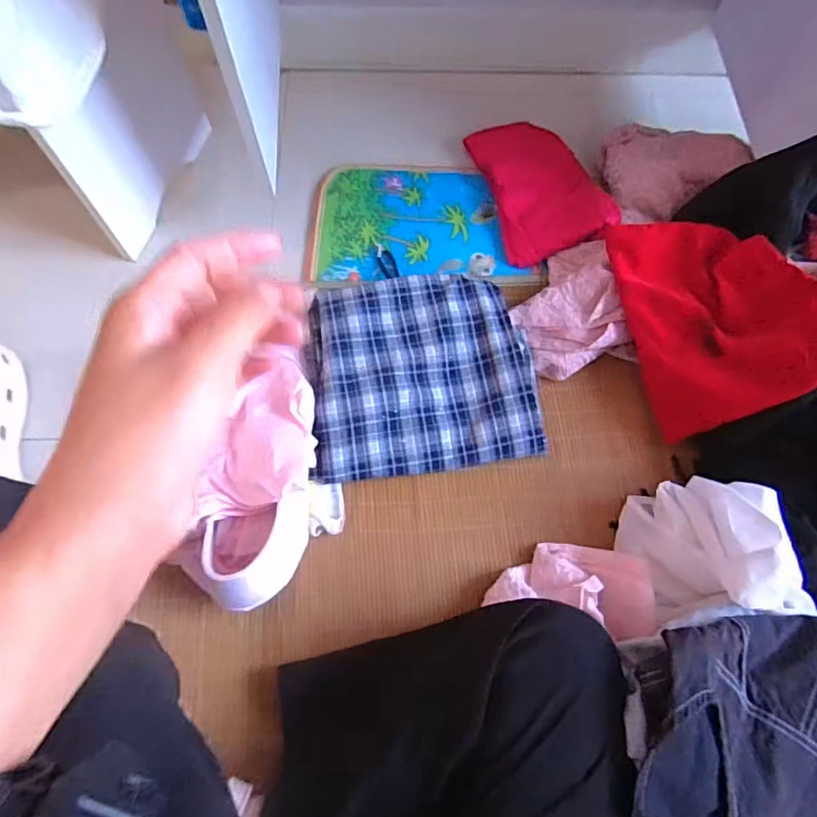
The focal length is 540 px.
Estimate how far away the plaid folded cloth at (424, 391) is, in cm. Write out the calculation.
Opposite edges: (307, 378), (535, 378)
Physical span ≈ 27.4 cm
Span in the image = 535 − 307 = 228 px
Depth = focal length × physical span ÷ span in the image = 540 × 27.4 ÷ 228 = 64.9 cm
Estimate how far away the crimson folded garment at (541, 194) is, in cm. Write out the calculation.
Opposite edges: (493, 126), (544, 261)
Physical span ≈ 20.0 cm
Span in the image = √((544 − 493)² + (261 − 126)²) = 144 px
Depth = focal length × physical span ÷ span in the image = 540 × 20.0 ÷ 144 = 75.0 cm
